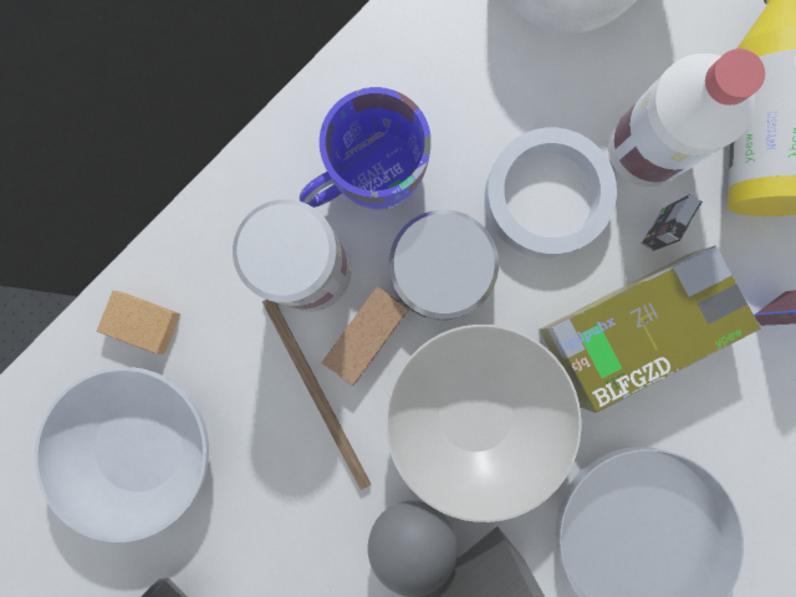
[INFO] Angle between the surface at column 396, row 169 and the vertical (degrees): 90
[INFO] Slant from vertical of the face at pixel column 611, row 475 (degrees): 90
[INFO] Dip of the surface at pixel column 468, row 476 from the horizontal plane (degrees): 36
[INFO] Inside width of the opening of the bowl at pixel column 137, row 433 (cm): 12.5
